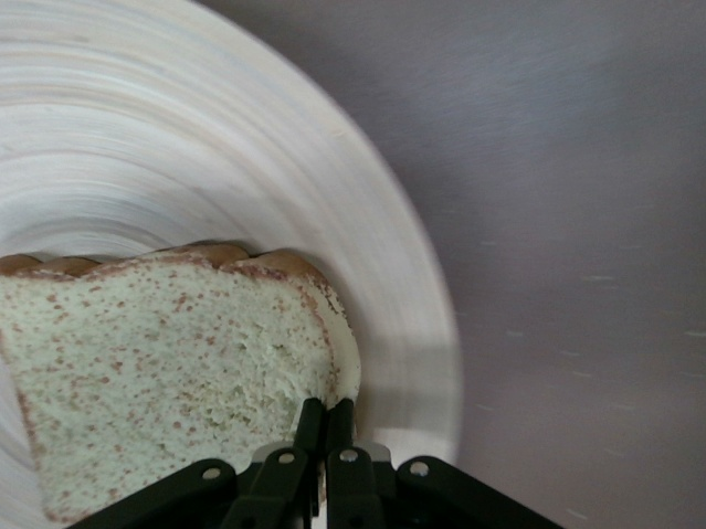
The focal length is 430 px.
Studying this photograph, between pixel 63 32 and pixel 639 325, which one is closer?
pixel 63 32

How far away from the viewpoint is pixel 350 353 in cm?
15.8

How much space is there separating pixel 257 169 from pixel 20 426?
0.527ft

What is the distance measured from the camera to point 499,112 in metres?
0.172

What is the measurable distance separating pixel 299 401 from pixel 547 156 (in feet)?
0.452

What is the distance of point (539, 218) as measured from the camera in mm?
181

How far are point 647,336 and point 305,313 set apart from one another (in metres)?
0.160

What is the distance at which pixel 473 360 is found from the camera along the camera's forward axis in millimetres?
198

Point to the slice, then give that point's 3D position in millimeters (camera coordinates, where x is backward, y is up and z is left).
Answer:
(166, 374), at (-156, -40, 68)

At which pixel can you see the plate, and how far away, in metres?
[366, 276], 0.163 metres

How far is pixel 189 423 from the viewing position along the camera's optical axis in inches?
6.27

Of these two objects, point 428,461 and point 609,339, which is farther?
point 609,339

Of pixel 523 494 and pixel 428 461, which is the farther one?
pixel 523 494

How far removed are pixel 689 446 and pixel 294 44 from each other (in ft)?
0.855

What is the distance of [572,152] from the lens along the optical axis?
17.4 cm

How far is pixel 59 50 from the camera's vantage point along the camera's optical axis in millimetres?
146

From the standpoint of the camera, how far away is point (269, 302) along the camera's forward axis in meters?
0.145

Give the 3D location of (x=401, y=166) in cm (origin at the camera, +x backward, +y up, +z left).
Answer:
(-17.8, 4.1, -2.0)

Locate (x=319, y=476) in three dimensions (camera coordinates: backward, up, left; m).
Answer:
(-0.132, -0.066, 0.010)
